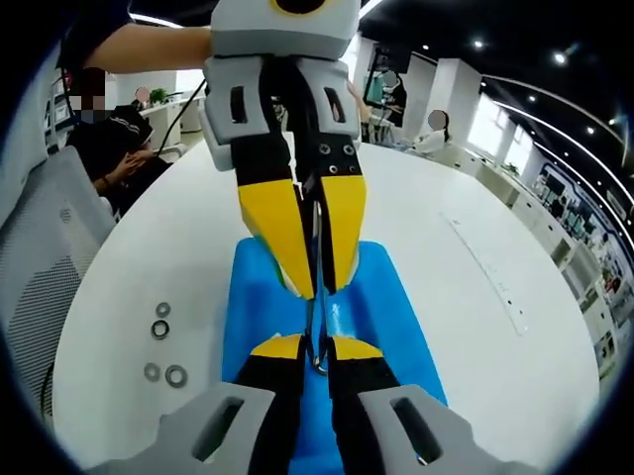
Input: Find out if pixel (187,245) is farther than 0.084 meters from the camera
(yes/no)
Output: yes
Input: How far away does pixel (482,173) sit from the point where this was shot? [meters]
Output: 2.06
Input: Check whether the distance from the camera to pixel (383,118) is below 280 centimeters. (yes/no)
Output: yes
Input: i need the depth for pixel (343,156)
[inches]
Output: 3
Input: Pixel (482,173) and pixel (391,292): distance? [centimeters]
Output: 302
